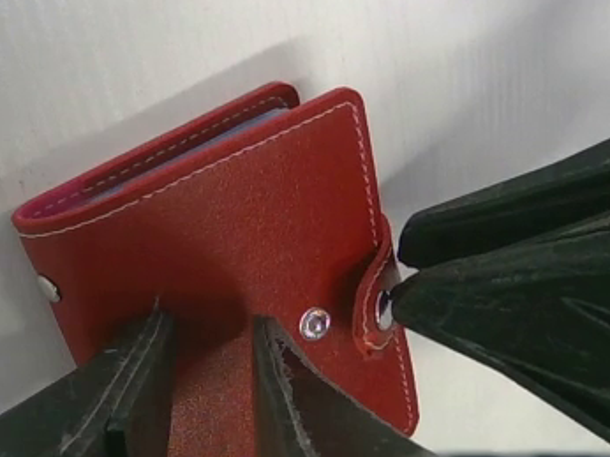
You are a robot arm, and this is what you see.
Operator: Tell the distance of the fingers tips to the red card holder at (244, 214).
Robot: 2.7 centimetres
